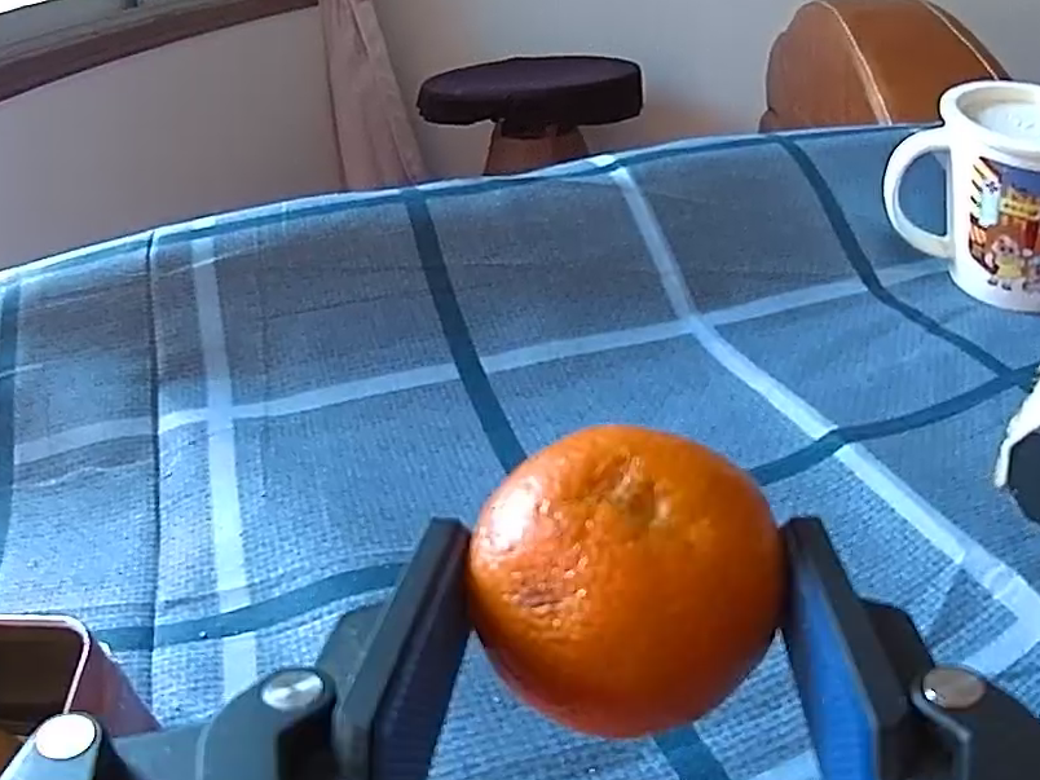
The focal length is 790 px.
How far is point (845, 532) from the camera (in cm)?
23.4
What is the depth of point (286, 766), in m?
0.064
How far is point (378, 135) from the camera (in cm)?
223.2
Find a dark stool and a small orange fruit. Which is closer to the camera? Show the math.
Dark stool: pixel (533, 102), depth ≈ 189.1 cm
Small orange fruit: pixel (628, 558), depth ≈ 9.8 cm
Comparison: 9.8 < 189.1
Answer: small orange fruit
